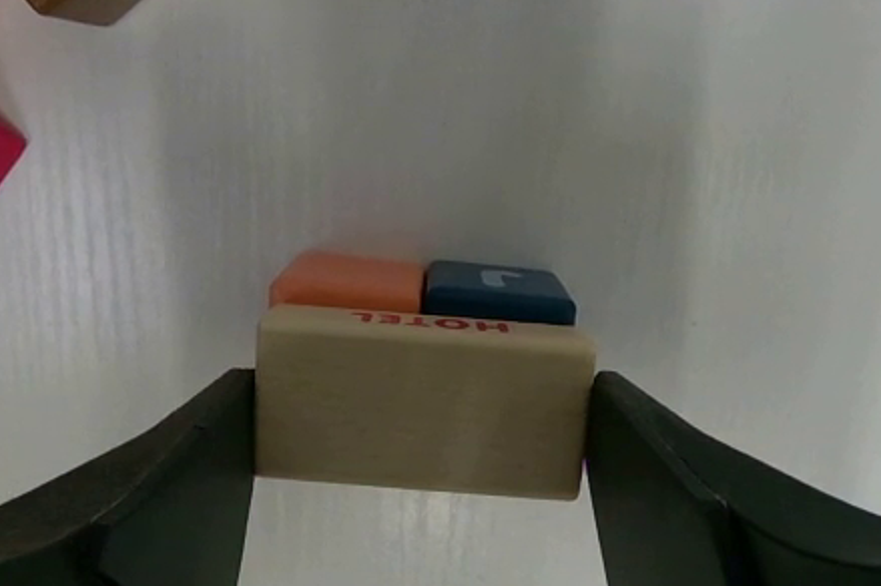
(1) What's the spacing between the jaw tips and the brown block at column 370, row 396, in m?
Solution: I'd put it at 0.013 m.
